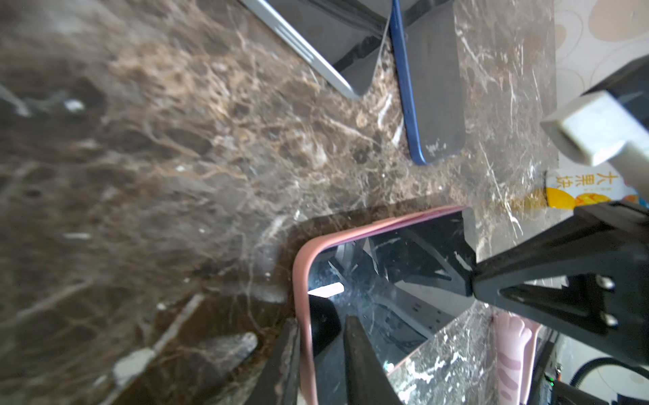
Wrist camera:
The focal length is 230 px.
- tool-frame planar end effector move to the blue-edged phone near (422, 21): Right 2.6 in; up 4.7 in.
- gap fingertips the pink phone case near (323, 242): 1.4 in.
- forward gap from the fingertips along the gripper's axis to the blue-edged phone near (422, 21): 4.6 in.
